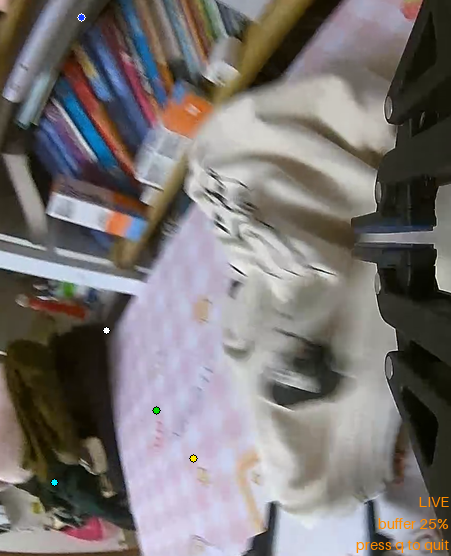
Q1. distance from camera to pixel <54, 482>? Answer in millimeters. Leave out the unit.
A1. 674

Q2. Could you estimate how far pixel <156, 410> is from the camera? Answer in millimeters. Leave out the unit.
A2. 522

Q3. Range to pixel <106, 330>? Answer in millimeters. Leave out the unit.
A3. 775

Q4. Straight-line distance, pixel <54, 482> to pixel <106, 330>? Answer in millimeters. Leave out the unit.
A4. 357

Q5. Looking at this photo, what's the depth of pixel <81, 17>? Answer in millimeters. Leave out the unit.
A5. 333

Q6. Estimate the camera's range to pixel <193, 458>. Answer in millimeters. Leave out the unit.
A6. 417

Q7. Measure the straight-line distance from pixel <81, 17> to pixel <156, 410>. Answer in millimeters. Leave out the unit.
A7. 508

